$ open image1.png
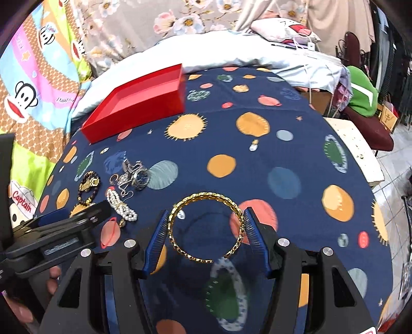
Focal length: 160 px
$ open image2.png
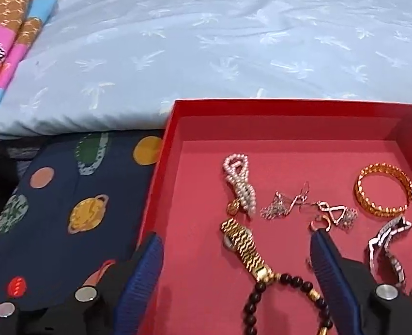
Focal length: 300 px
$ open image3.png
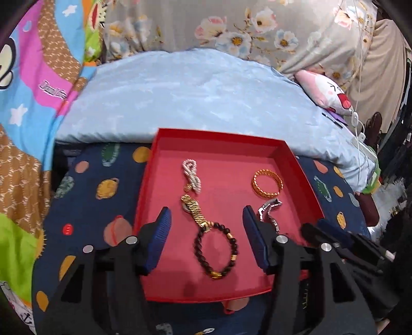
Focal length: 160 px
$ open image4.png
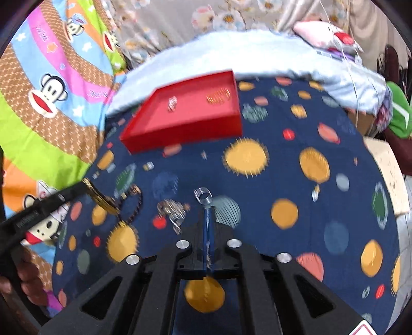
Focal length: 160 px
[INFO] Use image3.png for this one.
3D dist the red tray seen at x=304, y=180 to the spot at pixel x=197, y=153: 191 mm
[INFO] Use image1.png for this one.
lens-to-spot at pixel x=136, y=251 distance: 67 mm
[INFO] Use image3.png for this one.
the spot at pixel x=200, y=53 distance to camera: 753 mm
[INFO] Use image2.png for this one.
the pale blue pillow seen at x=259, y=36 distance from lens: 381 mm
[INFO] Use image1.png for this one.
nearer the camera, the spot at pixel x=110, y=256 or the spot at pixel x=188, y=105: the spot at pixel x=110, y=256
